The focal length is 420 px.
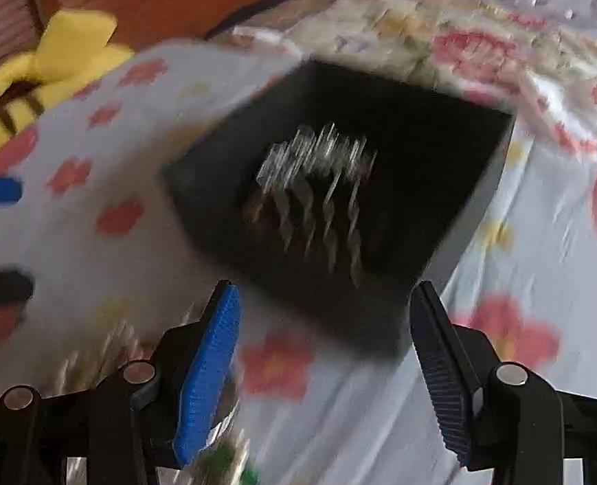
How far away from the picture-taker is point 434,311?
0.325 ft

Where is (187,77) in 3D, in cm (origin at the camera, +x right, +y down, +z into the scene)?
(-10.4, -14.8, 35.9)

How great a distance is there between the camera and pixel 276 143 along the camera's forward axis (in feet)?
0.793

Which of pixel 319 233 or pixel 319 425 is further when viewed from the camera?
pixel 319 233

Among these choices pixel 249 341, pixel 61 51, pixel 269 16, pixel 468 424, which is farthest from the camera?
pixel 269 16

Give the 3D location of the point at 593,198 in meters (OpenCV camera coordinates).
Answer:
(0.178, -0.021, 0.210)

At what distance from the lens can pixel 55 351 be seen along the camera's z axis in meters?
0.193

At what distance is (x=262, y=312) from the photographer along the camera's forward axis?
0.198 metres

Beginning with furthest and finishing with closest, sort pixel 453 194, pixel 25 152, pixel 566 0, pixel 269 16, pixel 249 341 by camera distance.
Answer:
pixel 566 0
pixel 269 16
pixel 25 152
pixel 453 194
pixel 249 341

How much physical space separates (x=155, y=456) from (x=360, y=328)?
0.338 feet

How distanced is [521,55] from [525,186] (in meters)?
0.826

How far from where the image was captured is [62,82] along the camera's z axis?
58.7cm

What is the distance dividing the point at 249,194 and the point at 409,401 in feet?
0.458

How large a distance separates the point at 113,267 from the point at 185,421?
6.88 inches

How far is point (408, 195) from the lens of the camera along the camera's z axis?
21.8 cm

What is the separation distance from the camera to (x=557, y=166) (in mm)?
231

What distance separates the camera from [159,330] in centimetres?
19.8

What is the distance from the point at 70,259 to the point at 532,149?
11.92 inches

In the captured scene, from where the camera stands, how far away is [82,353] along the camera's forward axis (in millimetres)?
192

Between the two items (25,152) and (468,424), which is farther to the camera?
(25,152)

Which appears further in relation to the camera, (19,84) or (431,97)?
(19,84)

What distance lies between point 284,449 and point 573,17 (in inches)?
78.48

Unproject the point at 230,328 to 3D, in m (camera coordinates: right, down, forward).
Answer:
(-0.018, 0.023, 0.111)
